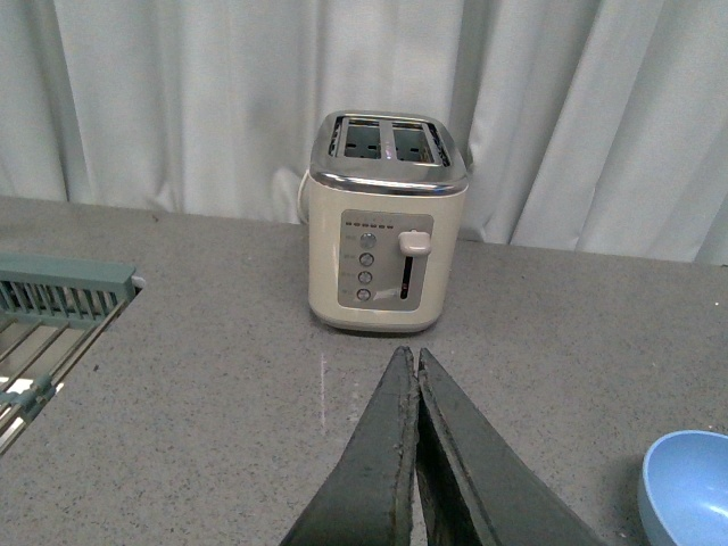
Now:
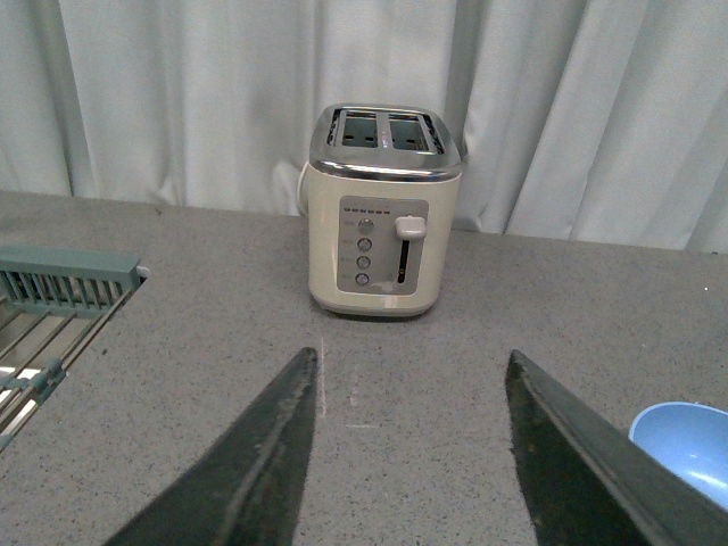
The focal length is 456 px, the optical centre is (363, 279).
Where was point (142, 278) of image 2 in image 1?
[137, 288]
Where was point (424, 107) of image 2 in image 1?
[429, 115]
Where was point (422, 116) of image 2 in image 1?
[427, 125]
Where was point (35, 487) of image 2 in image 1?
[18, 517]
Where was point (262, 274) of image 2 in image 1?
[260, 285]
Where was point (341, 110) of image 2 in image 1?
[344, 118]
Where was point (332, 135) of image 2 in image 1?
[334, 145]
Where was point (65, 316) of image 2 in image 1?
[58, 327]
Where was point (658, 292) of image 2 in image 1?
[667, 307]
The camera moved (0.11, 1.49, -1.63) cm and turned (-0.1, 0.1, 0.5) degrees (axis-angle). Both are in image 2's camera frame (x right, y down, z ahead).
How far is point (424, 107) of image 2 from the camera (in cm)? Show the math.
Same point in image 1: (429, 115)
Lens distortion: small
Corrected for the turn = (429, 115) rotated by (0.1, -0.1, -0.5) degrees = (427, 114)
Disparity in y = 114 - 107 = 7 px, too small to triangulate
Estimated depth ≈ 61.3 cm
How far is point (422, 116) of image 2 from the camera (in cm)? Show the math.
Same point in image 1: (427, 125)
Lens distortion: small
Corrected for the turn = (427, 125) rotated by (0.1, -0.1, -0.5) degrees = (425, 124)
Disparity in y = 124 - 116 = 8 px, too small to triangulate
Estimated depth ≈ 57.0 cm
